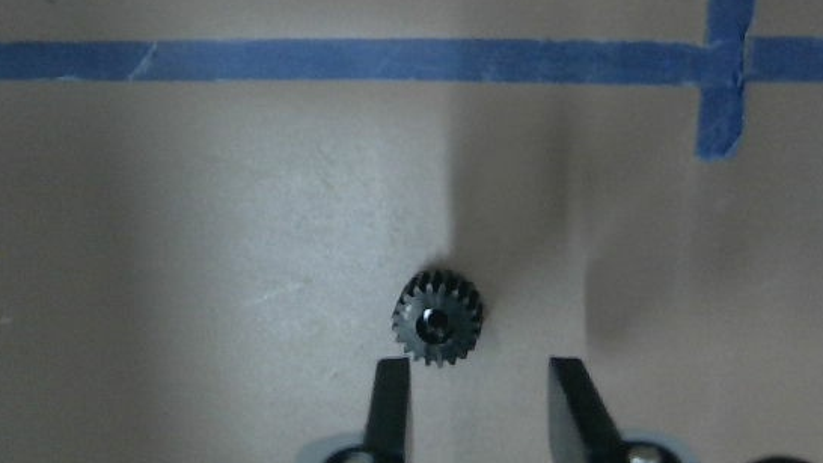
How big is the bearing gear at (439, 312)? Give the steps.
Real size ≈ 2.2 cm
Edges: (423, 357), (455, 273)
Size in the image = √((455 − 423)² + (357 − 273)²) = 90 px
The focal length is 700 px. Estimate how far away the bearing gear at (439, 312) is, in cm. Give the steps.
Depth = focal length × real size / size in the image = 700 × 2.2 / 90 = 17.1 cm
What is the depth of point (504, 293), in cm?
17.4
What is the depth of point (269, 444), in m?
0.19
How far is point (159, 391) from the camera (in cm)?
19.5
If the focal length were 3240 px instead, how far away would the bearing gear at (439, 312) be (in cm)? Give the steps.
Depth = focal length × real size / size in the image = 3240 × 2.2 / 90 = 79.2 cm
